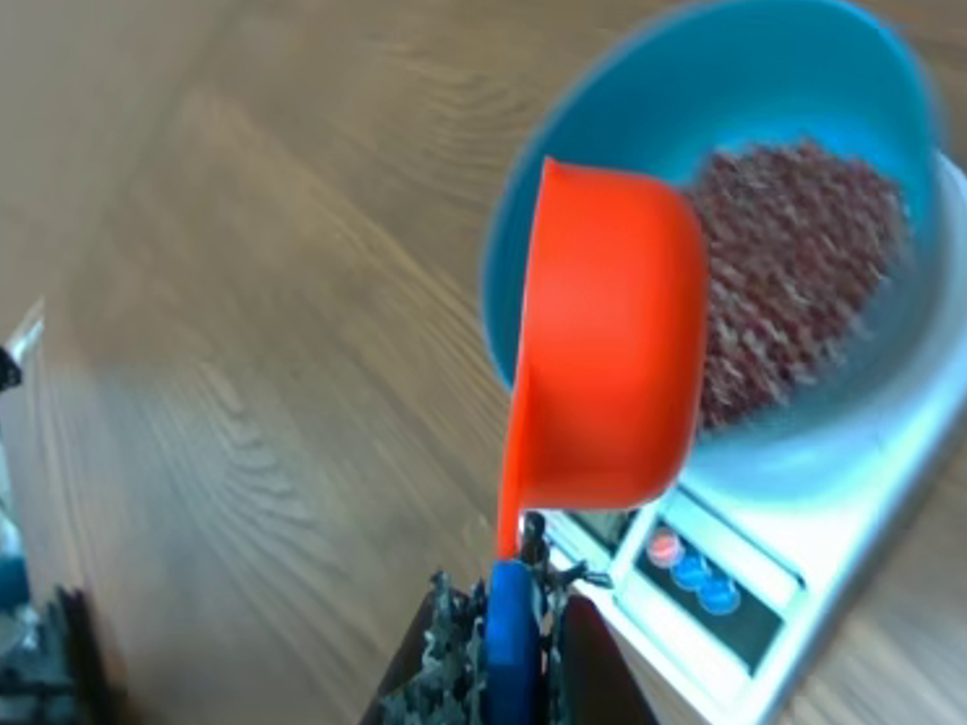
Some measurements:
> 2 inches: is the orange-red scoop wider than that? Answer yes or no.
No
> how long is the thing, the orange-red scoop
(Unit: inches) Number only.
2.2
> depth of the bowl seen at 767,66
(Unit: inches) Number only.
12.3
